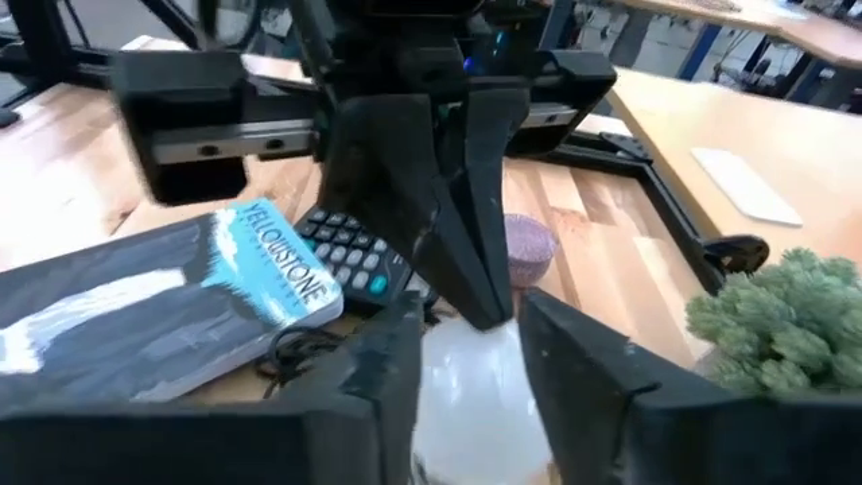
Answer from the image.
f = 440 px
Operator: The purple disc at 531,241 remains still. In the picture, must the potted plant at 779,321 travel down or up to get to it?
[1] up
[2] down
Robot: [1] up
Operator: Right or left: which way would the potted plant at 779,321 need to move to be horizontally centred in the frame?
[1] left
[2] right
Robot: [1] left
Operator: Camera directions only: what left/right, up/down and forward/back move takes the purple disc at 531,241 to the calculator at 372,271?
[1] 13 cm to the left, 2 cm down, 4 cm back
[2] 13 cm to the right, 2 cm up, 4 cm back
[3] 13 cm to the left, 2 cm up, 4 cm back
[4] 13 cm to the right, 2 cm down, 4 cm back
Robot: [1] 13 cm to the left, 2 cm down, 4 cm back
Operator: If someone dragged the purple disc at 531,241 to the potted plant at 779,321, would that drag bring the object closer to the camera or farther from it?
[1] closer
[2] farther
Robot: [1] closer
